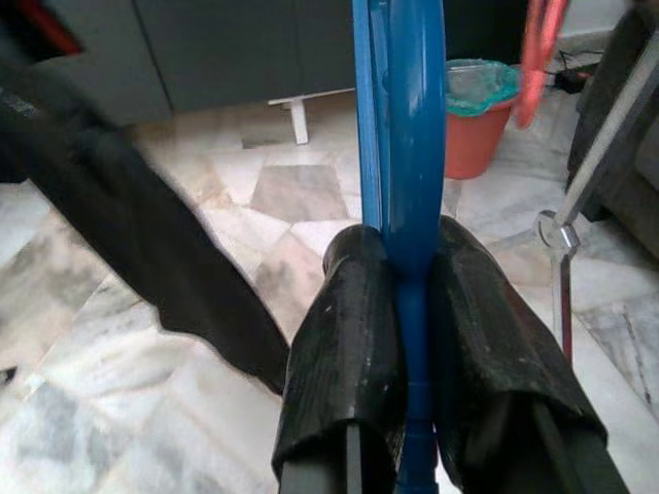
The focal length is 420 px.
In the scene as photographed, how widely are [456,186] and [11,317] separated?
1.221 meters

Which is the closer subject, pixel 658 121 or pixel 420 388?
pixel 420 388

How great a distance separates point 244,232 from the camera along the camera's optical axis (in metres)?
1.148

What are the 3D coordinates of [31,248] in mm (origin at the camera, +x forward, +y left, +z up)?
(1166, 842, -22)

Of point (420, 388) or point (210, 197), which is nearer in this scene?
point (420, 388)

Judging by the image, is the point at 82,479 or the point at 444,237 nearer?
the point at 444,237

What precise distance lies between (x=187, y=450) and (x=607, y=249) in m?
1.064

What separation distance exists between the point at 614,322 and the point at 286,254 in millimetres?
770

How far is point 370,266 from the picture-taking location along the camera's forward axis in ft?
0.235

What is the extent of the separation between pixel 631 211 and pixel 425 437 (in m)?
1.095

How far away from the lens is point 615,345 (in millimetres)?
872

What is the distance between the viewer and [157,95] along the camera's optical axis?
111.7 centimetres

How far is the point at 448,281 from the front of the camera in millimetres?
69

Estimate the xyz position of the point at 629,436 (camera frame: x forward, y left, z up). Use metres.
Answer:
(0.758, -0.548, -0.359)

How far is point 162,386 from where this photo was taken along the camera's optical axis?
86.4cm

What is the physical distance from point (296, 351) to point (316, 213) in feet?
3.710

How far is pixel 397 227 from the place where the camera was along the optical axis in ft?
0.237

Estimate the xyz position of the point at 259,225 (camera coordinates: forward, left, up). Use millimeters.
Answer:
(1161, 195, 42)

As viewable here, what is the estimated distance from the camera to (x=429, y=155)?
67mm

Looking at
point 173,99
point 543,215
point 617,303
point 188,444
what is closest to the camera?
point 543,215

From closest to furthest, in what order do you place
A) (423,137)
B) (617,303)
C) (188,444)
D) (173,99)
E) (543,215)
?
(423,137) → (543,215) → (188,444) → (617,303) → (173,99)

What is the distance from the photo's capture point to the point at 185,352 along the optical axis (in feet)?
2.994
